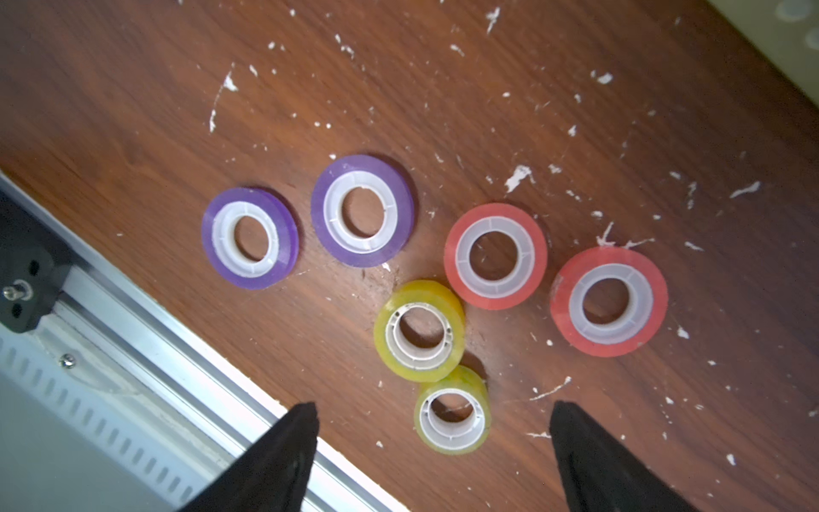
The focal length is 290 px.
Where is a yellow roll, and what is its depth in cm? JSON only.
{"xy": [382, 337], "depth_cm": 15.5}
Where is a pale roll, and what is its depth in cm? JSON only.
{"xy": [451, 438], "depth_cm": 16.5}
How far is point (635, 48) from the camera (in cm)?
13.7
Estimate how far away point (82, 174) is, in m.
0.175
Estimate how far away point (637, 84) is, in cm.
13.9
